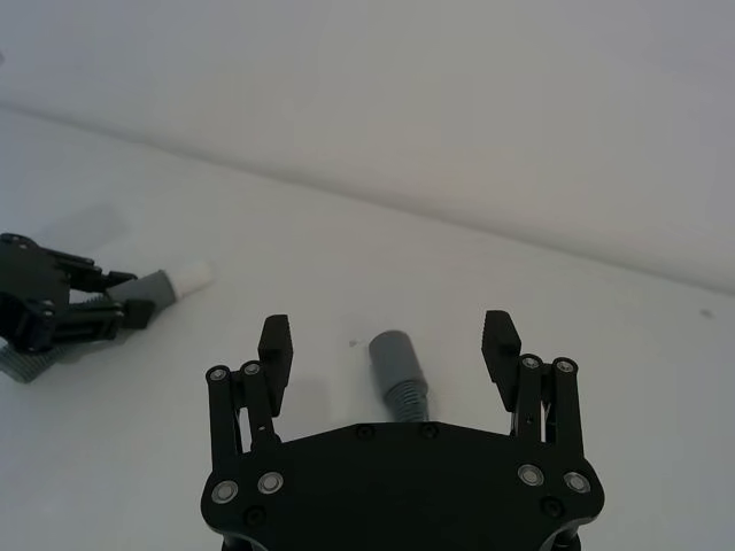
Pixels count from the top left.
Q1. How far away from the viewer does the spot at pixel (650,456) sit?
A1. 26.2cm

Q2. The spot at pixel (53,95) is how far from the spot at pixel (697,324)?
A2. 67.5cm

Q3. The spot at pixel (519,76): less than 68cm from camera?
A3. yes

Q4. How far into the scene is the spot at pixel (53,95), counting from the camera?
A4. 50.2cm

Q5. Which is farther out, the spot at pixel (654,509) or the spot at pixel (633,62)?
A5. the spot at pixel (633,62)

